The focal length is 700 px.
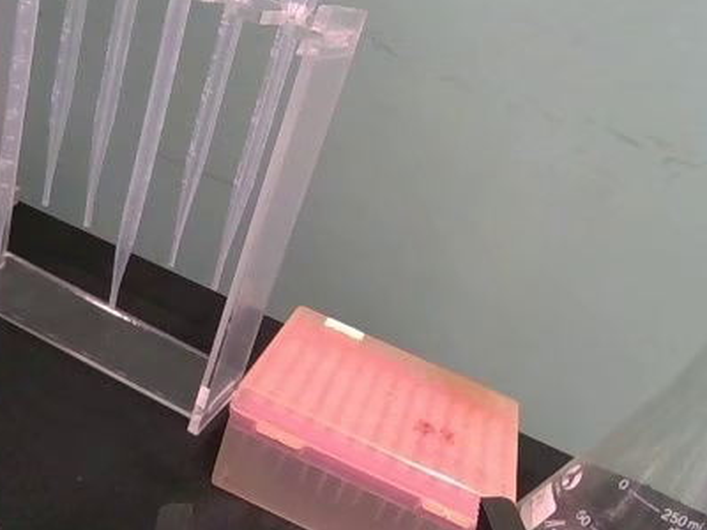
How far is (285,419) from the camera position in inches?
10.62

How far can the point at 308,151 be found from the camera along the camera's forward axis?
28.2 cm

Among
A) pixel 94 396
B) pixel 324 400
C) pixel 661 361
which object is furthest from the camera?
pixel 661 361

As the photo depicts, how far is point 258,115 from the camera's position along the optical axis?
0.282m

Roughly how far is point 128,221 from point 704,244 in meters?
0.527

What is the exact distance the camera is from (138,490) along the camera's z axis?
0.272 m

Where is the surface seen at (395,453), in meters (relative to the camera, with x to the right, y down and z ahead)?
(0.016, 0.073, 0.268)

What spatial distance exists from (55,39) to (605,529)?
691 mm

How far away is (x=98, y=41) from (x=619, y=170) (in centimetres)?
51.7

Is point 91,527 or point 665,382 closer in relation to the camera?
point 91,527

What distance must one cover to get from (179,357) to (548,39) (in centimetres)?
42.6

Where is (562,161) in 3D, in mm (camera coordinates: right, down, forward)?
(183, -90, 641)

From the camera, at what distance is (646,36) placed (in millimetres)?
590

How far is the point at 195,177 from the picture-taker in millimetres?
295

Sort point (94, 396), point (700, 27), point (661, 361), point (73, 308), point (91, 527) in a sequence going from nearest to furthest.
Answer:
point (91, 527)
point (94, 396)
point (73, 308)
point (700, 27)
point (661, 361)

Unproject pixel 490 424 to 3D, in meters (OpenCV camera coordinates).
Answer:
(0.059, 0.070, 0.308)

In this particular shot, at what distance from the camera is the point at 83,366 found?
322mm

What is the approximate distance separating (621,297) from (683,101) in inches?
7.15

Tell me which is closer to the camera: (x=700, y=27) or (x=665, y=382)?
(x=700, y=27)

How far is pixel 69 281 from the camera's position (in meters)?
0.382

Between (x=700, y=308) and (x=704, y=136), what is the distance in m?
0.158

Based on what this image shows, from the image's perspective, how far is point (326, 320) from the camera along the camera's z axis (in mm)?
336

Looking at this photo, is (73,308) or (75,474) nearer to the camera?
(75,474)
